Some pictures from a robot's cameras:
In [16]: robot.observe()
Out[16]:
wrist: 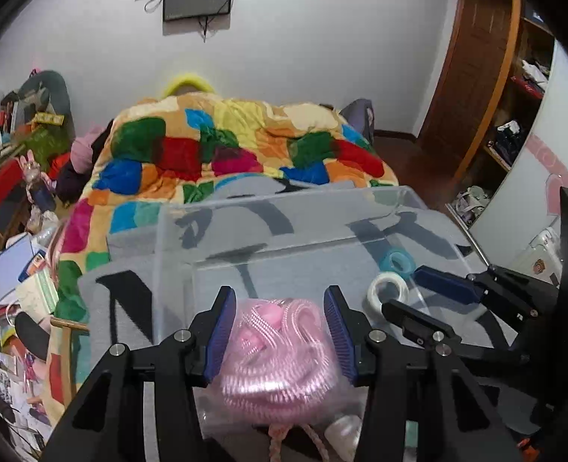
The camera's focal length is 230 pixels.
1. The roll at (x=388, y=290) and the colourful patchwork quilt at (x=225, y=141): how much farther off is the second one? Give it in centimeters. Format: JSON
{"answer_cm": 43}
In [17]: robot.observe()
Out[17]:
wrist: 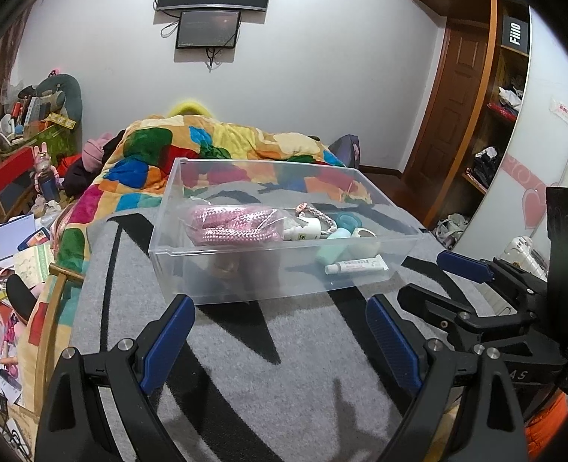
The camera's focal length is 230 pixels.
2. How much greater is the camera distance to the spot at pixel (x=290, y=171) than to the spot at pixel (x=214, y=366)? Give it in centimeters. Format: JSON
{"answer_cm": 15}
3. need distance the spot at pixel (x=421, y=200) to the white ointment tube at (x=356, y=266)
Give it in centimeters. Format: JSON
{"answer_cm": 229}
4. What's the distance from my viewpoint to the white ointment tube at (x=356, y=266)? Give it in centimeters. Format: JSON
{"answer_cm": 21}
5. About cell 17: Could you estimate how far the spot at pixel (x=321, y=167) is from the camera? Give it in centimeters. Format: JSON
{"answer_cm": 31}
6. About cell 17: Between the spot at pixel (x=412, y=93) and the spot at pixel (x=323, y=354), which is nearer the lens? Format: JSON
{"answer": "spot at pixel (x=323, y=354)"}
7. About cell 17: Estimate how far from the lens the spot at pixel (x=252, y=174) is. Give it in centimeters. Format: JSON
{"answer_cm": 29}
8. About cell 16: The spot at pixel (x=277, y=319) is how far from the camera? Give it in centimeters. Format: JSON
{"answer_cm": 12}
